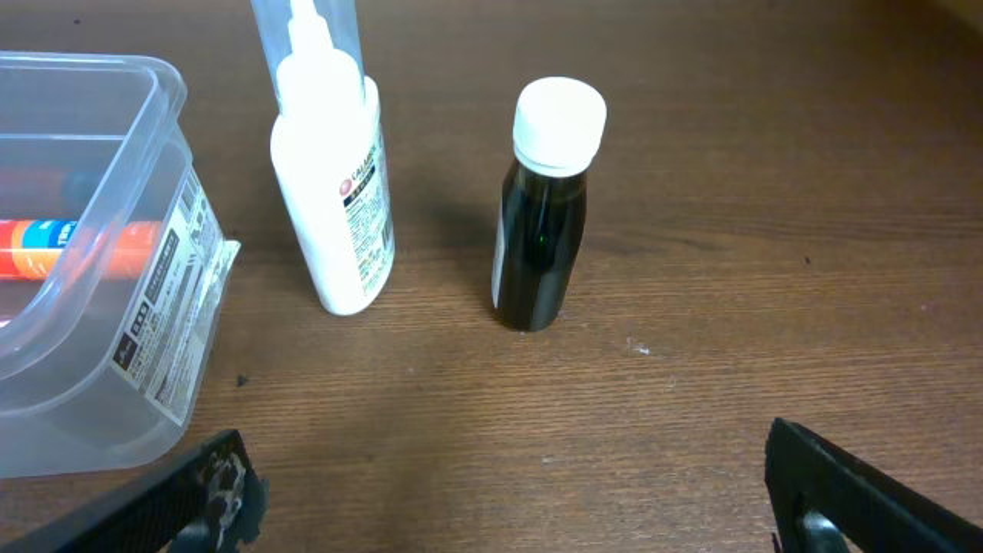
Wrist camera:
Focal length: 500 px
Before grasping the dark bottle located at (541, 231), what lateral and vertical alignment move is needed? A rough figure will do.
Answer:
right: 2 cm, then up: 1 cm
The white bottle located at (332, 200): left or right of the hand?
Answer:
left
In the eye-in-hand camera, how far vertically is the white bottle located at (332, 200) from the gripper's approach line? A rough figure will do.
Answer:
up: 2 cm
Approach-axis distance from fingertips to the white bottle located at (332, 200), please. A rough figure will do.
Answer:
10 cm
What forward distance along the gripper's pointing direction separates the fingertips from the dark bottle located at (541, 231)? A rough figure will do.
Answer:
11 cm
